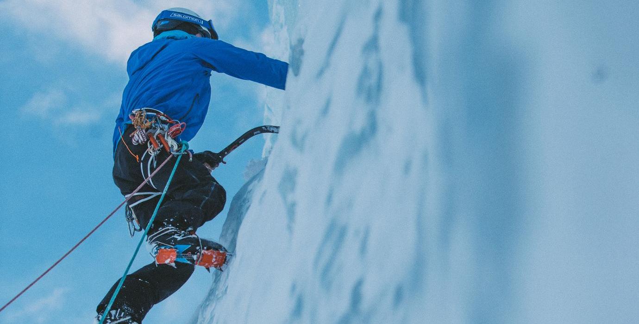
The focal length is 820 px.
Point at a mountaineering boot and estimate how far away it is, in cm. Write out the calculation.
Pixel: (186, 249)
Edge pixels: (147, 241), (228, 258)
Apparent span = sqrt((228 - 147)^2 + (258 - 241)^2) = 83 px
Actual span: about 27.7 cm
Depth = focal length * actual span / apparent span = 820 * 27.7 / 83 = 273.7 cm
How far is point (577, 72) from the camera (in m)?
1.875
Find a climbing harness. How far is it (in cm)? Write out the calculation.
Pixel: (156, 142)
Edge pixels: (131, 236), (159, 110)
Apparent span = sqrt((159 - 131)^2 + (236 - 110)^2) = 129 px
Actual span: about 45.8 cm
Depth = focal length * actual span / apparent span = 820 * 45.8 / 129 = 291.1 cm
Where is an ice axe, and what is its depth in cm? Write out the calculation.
Pixel: (220, 155)
Edge pixels: (202, 162), (278, 126)
Apparent span = sqrt((278 - 202)^2 + (162 - 126)^2) = 84 px
Actual span: about 33.1 cm
Depth = focal length * actual span / apparent span = 820 * 33.1 / 84 = 323.1 cm
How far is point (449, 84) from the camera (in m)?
2.053
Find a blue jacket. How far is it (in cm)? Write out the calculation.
Pixel: (188, 77)
Edge pixels: (122, 95), (285, 62)
Apparent span = sqrt((285 - 122)^2 + (95 - 62)^2) = 166 px
Actual span: about 65.7 cm
Depth = focal length * actual span / apparent span = 820 * 65.7 / 166 = 324.5 cm
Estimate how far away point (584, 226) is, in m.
1.823
